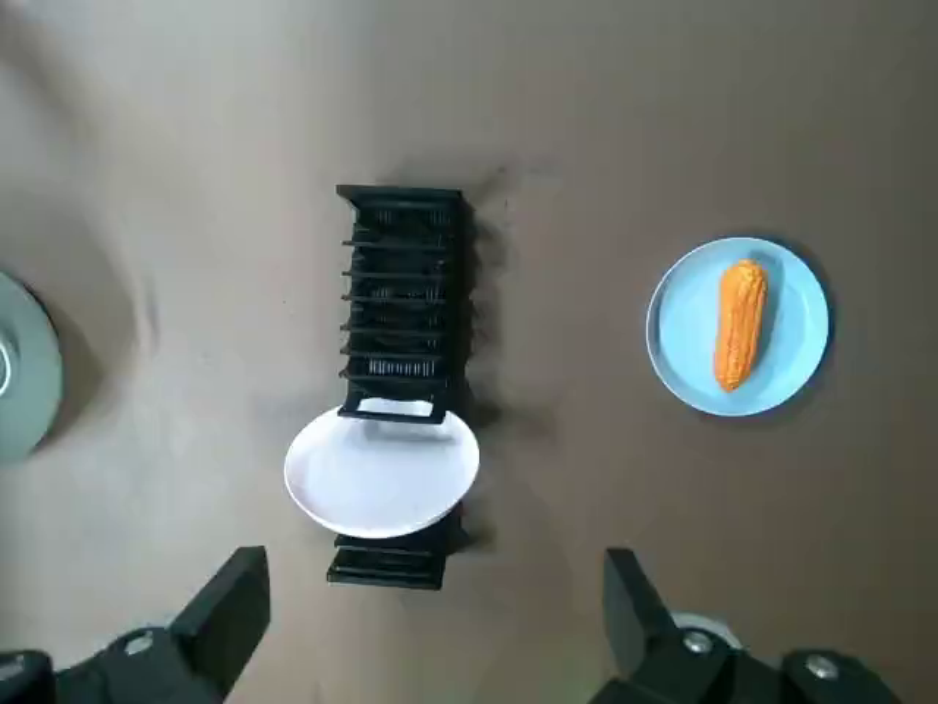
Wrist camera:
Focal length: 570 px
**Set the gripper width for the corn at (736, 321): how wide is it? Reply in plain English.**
Roughly 4.0 cm.

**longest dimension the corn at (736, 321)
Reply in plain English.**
My estimate is 13.1 cm.

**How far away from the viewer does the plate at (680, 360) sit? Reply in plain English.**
The camera is 60.6 cm from the plate at (680, 360).

